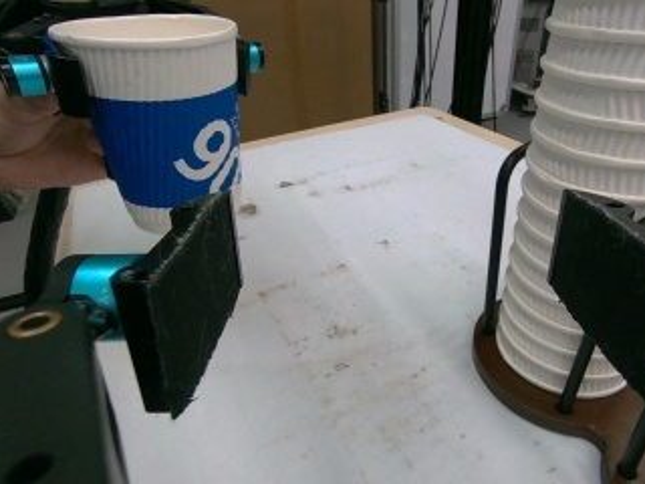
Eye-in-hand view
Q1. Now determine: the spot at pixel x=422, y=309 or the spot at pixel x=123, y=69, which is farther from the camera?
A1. the spot at pixel x=422, y=309

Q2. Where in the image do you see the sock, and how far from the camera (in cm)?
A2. not in this picture

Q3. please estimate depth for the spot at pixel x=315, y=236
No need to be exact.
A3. 41 cm

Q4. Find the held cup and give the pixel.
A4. x=160, y=111

